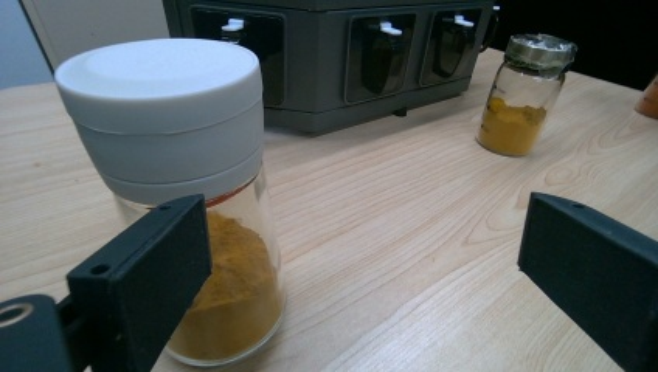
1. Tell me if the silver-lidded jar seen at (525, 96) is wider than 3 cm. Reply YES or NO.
YES
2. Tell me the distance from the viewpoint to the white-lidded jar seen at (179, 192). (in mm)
110 mm
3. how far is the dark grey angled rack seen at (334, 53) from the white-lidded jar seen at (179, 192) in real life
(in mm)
253 mm
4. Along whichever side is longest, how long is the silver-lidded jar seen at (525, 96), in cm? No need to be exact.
11 cm
